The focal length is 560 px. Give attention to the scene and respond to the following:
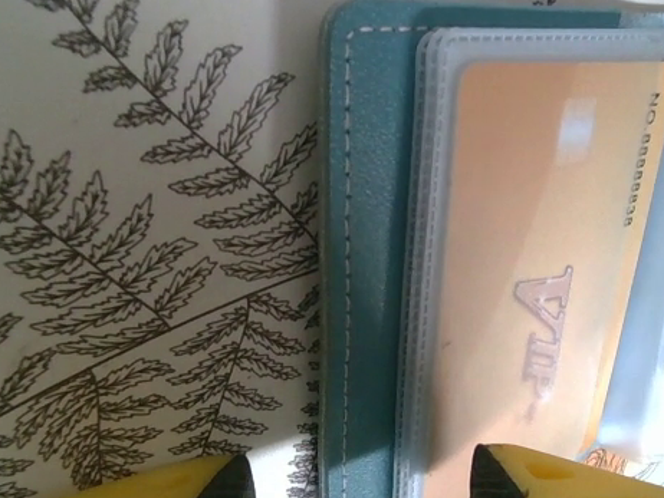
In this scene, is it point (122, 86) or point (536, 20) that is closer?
point (122, 86)

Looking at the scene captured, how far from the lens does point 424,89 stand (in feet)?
0.249

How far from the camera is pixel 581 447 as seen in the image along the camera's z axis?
0.119m

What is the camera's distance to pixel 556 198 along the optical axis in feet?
0.299

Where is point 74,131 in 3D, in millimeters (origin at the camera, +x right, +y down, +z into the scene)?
(-30, -13, 65)

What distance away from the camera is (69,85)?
0.063m

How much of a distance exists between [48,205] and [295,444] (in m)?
0.056

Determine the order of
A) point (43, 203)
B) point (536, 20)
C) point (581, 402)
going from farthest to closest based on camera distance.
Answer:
1. point (581, 402)
2. point (536, 20)
3. point (43, 203)

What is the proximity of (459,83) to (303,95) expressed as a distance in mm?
21

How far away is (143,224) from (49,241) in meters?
0.011

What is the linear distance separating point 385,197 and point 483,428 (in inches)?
1.90

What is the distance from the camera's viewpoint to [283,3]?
72mm

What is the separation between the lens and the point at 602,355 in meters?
0.113

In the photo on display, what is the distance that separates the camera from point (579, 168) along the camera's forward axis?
9.2 cm

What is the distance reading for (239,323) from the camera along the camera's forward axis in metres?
0.083

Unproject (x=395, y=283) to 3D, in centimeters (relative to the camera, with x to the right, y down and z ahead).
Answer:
(1.0, 0.5, 8.5)

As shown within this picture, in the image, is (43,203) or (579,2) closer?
(43,203)

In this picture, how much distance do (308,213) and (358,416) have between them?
0.035 metres

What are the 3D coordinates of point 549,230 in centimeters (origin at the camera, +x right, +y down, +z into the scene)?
(3.6, -0.3, 9.3)

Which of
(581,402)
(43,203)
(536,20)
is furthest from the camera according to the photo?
(581,402)

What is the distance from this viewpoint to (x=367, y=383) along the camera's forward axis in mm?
89

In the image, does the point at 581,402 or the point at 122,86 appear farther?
the point at 581,402

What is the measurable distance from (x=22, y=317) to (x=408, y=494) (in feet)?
0.225
